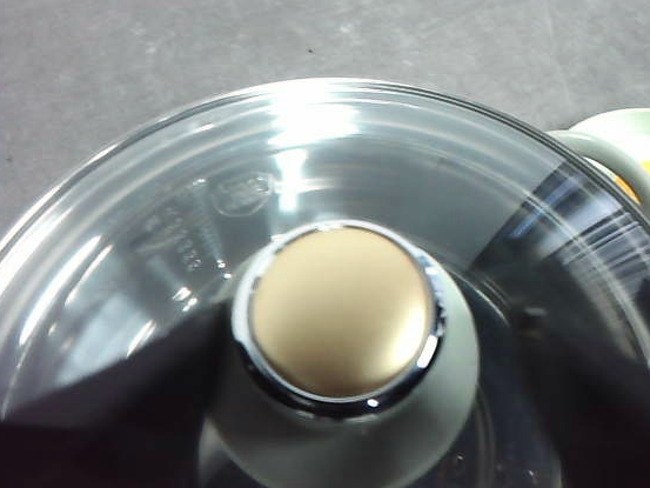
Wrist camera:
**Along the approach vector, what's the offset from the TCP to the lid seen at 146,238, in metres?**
Approx. 0.073 metres

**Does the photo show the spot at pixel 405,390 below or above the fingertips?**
Below

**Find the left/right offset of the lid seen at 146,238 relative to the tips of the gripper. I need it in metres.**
0.086 metres to the left

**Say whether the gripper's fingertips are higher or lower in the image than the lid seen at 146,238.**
Lower

